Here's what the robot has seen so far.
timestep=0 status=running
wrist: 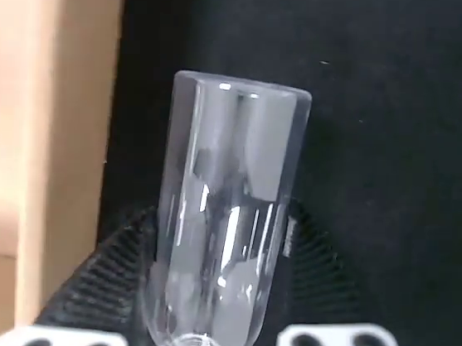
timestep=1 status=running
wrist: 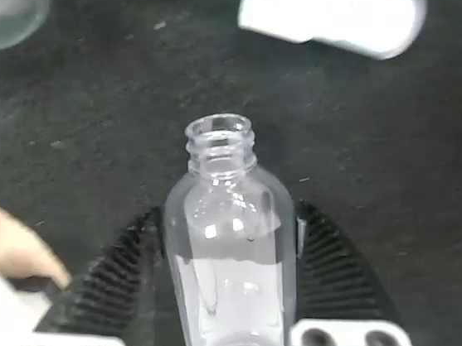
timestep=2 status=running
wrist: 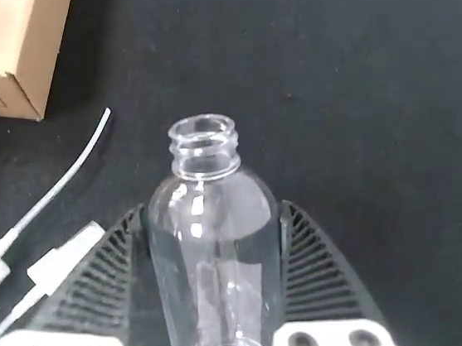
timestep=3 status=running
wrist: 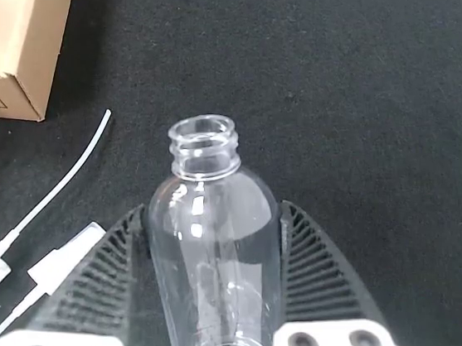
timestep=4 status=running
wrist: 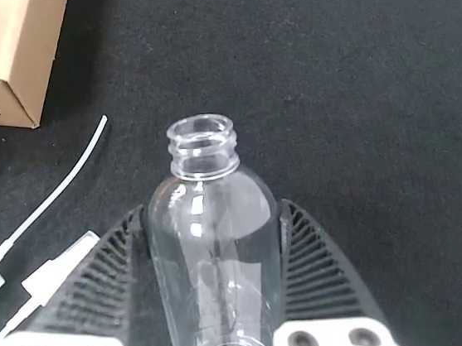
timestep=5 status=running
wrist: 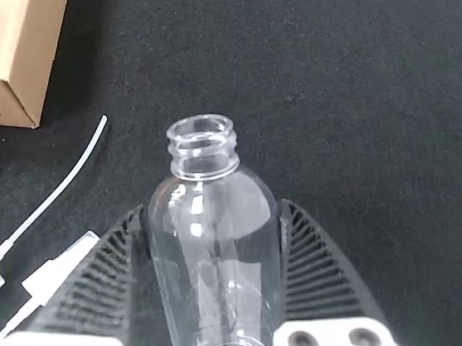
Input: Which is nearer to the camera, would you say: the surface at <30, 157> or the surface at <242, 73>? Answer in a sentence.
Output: In this photo, of the surface at <30, 157> and the surface at <242, 73>, the one closer to the camera is the surface at <30, 157>.
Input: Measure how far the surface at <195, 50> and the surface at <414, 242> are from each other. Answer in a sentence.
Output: The actual distance between the surface at <195, 50> and the surface at <414, 242> is close to 19.0 cm.
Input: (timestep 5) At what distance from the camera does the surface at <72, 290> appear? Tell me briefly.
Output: The scene depth at the surface at <72, 290> is 9.4 cm.
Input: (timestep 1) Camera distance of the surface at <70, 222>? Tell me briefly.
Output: The surface at <70, 222> is at a depth of 14.0 cm.
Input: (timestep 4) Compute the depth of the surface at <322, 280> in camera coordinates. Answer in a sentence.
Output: By my estimate, the surface at <322, 280> is 9.9 cm from the camera.
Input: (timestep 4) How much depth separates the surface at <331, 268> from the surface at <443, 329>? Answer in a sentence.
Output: The depth of the surface at <443, 329> exceeds that of the surface at <331, 268> by 12.2 cm.
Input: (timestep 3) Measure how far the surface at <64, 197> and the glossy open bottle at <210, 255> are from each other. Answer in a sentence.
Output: The segment joining the surface at <64, 197> and the glossy open bottle at <210, 255> has a length of 13.8 cm.
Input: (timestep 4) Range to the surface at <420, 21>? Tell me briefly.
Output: The surface at <420, 21> is at a depth of 30.2 cm.
